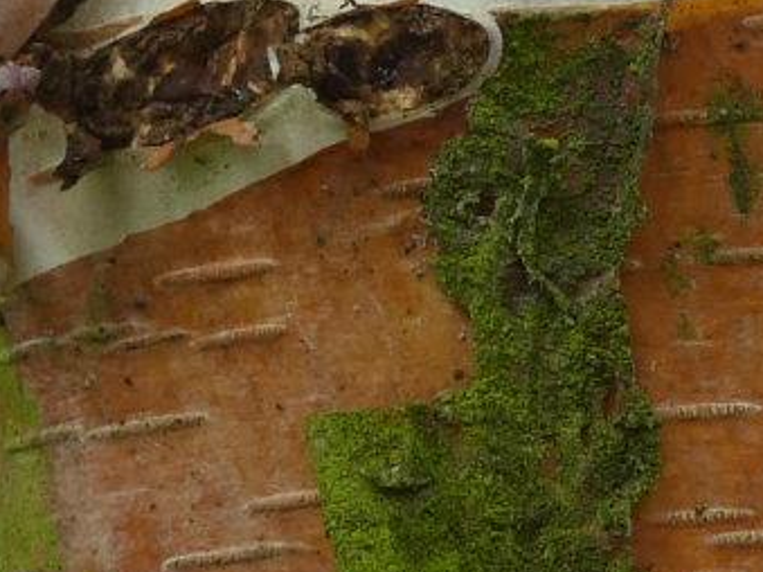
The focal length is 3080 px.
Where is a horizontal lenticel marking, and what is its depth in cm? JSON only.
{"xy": [228, 555], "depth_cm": 53.0}
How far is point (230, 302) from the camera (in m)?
0.537
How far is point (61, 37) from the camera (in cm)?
55.8
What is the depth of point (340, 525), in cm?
52.2
